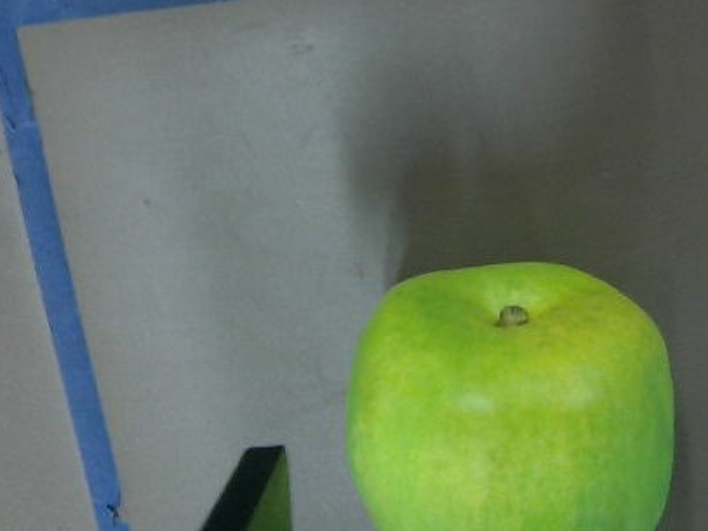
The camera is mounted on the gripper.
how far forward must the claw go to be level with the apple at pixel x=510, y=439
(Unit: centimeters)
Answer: 1.3 cm
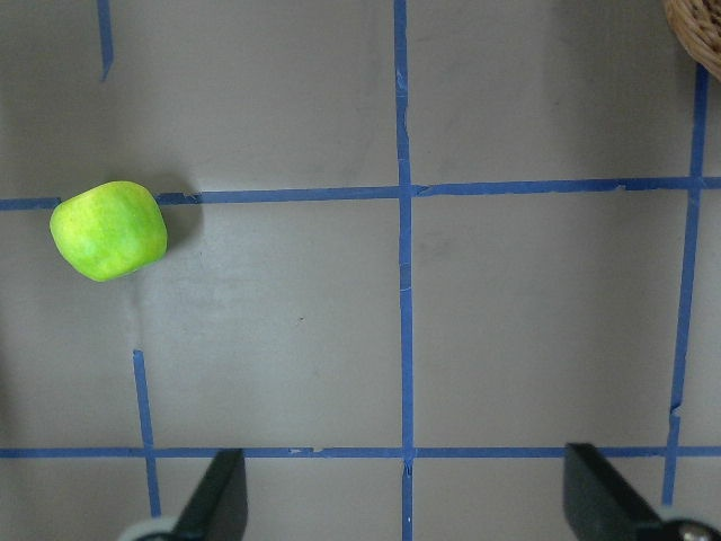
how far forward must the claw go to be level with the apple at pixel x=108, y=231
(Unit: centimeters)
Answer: 23.7 cm
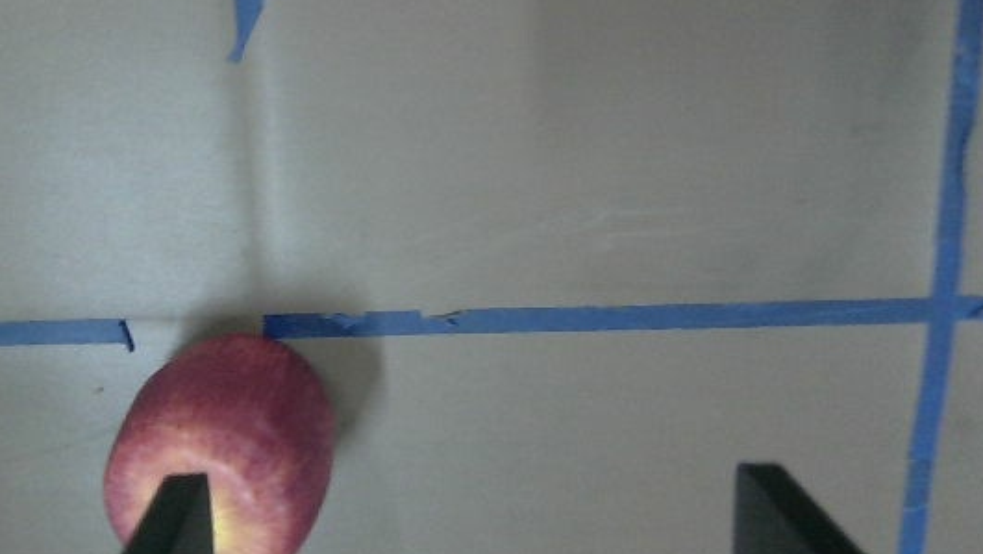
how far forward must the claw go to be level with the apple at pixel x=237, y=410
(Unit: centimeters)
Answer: 10.7 cm
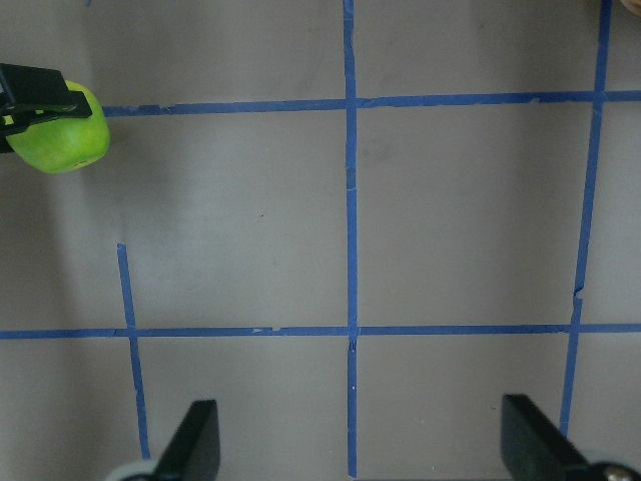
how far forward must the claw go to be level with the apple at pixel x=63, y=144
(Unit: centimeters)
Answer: 25.2 cm
